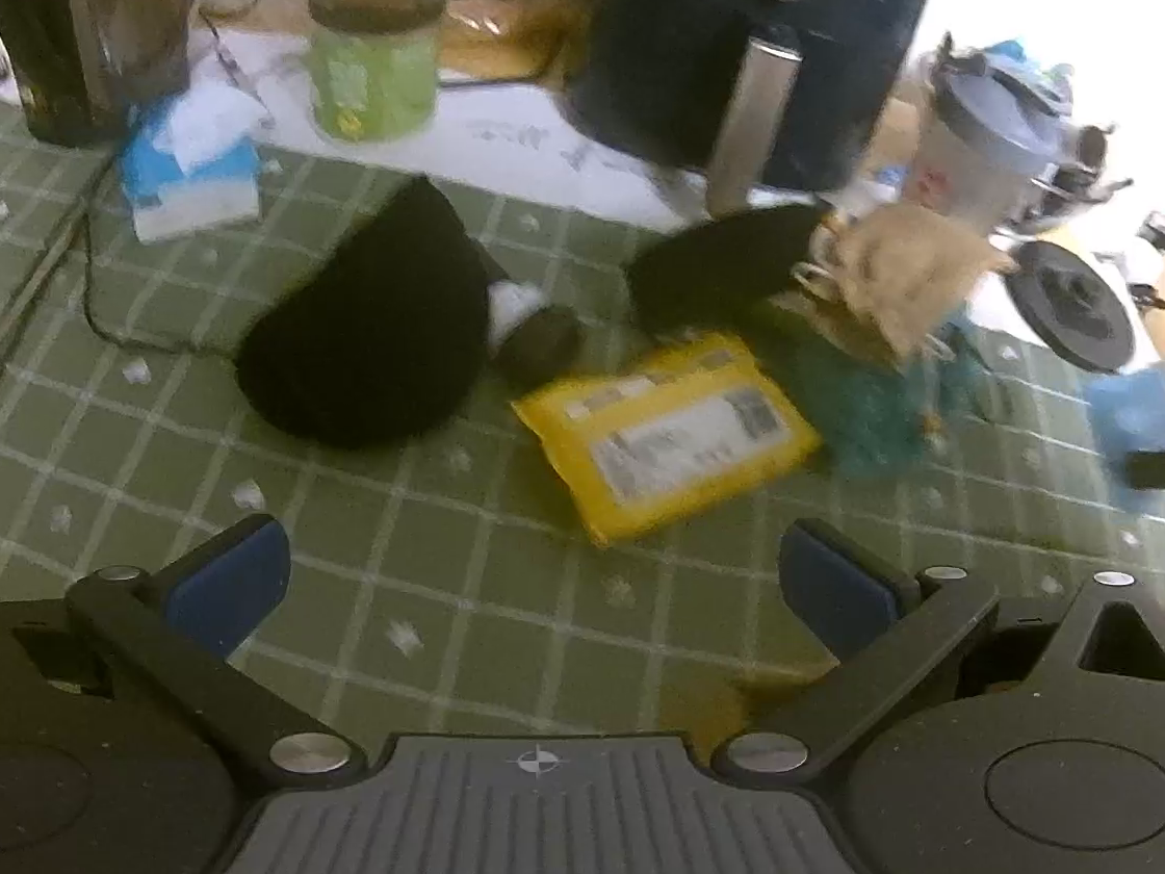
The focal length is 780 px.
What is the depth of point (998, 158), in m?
0.397
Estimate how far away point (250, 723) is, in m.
0.062
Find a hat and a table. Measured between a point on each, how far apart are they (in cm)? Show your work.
Hat: at (368, 338), depth ≈ 34.2 cm
Table: at (24, 404), depth ≈ 36.4 cm
Offset in the image plane ≈ 21.4 cm
Depth offset = 36.4 − 34.2 = 2.2 cm
Straight-line distance = √(offset in the image plane² + depth offset²) = √(21.4² + 2.2²) = 21.5 cm
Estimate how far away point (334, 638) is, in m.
0.321
